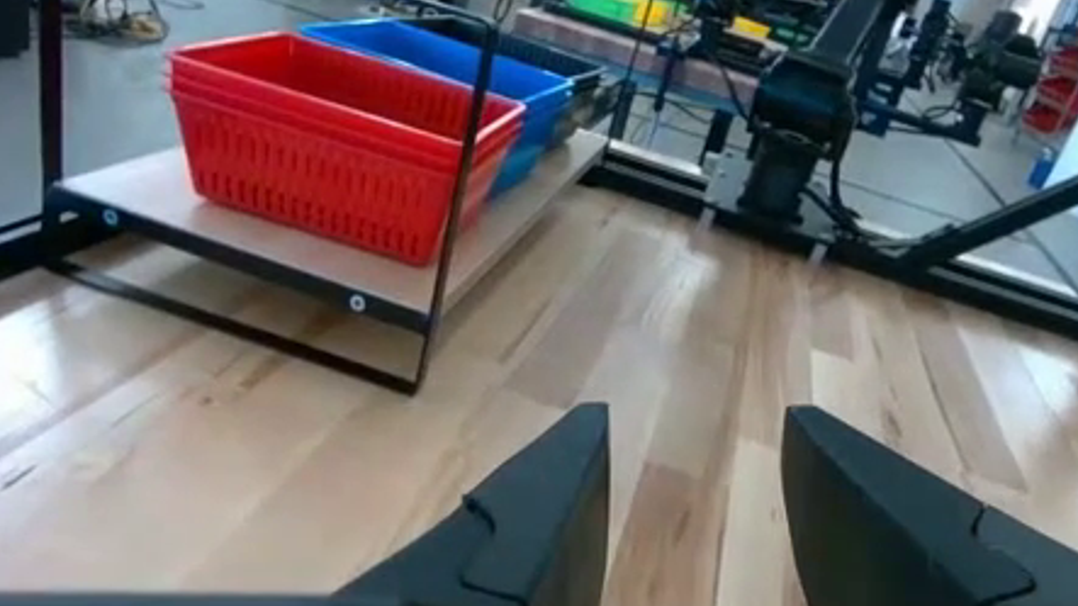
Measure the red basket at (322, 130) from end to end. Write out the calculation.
Physical span ≈ 14.7 cm
Endpoints: (172, 92), (453, 179)
Apparent span = √((453 − 172)² + (179 − 92)²) = 294 px
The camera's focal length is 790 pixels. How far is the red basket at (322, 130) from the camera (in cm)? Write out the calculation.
Distance from the camera = focal length × physical span / apparent span = 790 × 14.7 / 294 = 39.5 cm
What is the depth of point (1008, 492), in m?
0.46
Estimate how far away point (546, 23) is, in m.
1.84
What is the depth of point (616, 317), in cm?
53.1
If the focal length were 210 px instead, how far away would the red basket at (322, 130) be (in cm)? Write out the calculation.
Distance from the camera = focal length × physical span / apparent span = 210 × 14.7 / 294 = 10.5 cm
